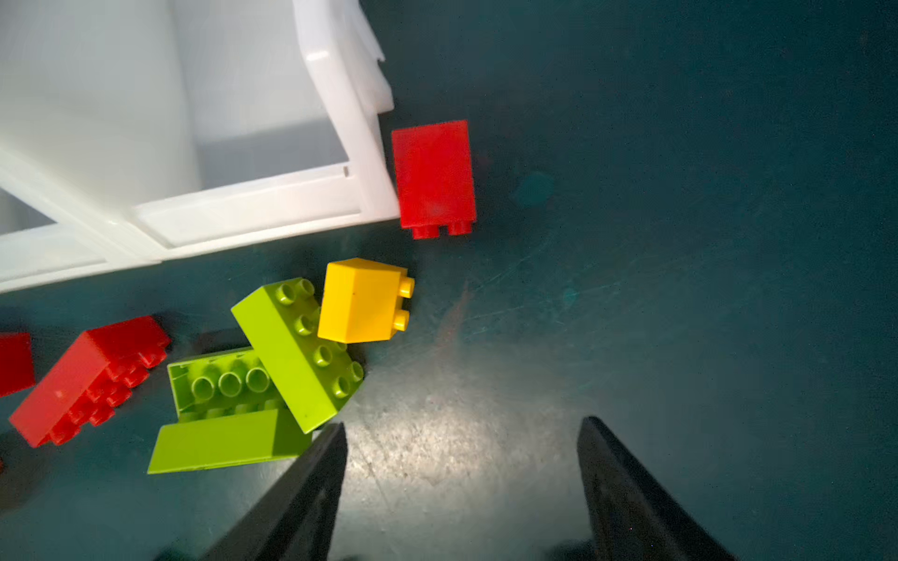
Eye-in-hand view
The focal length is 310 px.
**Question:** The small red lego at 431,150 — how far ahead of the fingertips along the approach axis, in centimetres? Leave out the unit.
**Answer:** 7.3

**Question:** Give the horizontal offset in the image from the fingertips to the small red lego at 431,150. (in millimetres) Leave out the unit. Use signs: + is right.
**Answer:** -12

